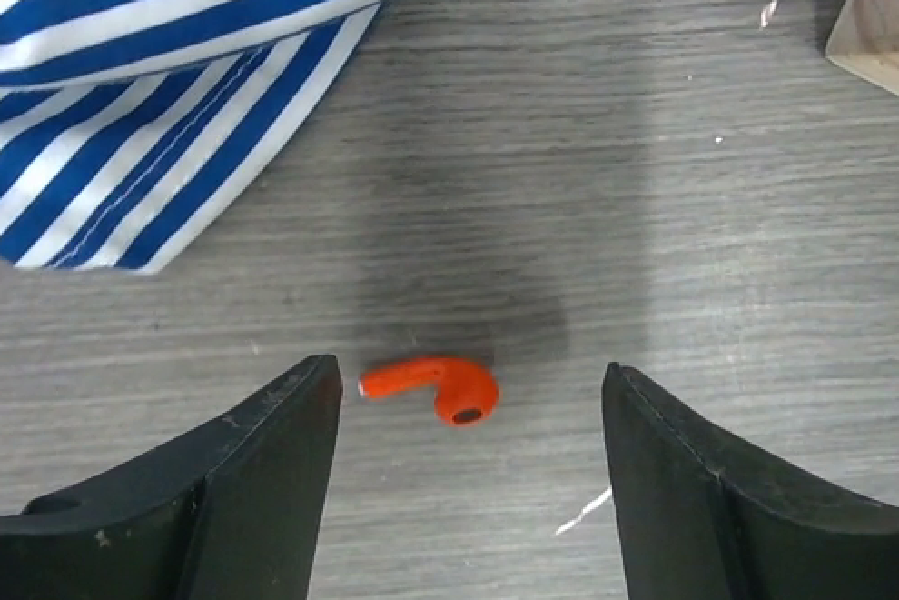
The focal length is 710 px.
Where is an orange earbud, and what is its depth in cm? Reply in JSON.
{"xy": [467, 384], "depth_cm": 16.1}
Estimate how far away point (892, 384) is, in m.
0.173
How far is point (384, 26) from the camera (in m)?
0.147
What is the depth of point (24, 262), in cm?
13.4
